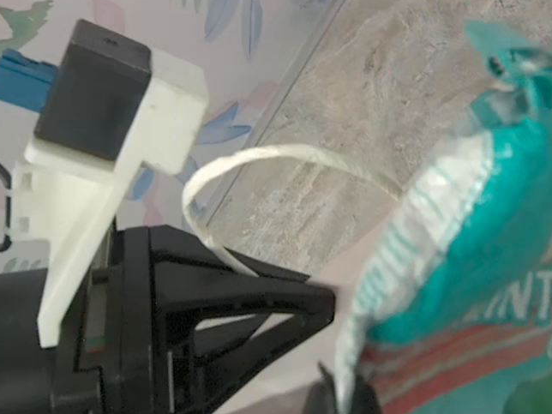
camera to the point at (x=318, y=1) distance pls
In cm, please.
74.7

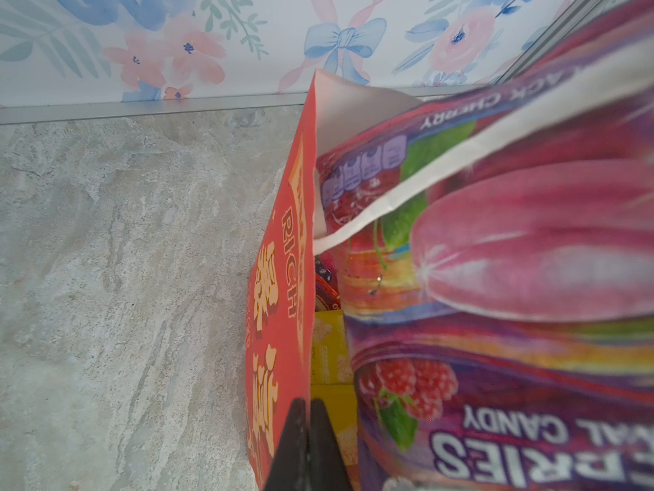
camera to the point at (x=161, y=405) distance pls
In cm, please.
27.5

